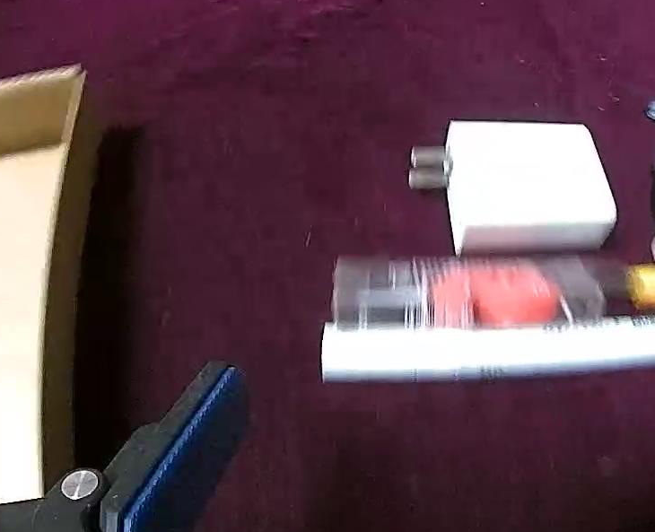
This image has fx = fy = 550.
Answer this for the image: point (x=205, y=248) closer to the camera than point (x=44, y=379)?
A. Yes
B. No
B. No
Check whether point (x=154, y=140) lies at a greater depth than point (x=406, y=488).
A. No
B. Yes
B. Yes
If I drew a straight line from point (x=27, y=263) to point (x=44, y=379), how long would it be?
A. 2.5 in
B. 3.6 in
A. 2.5 in
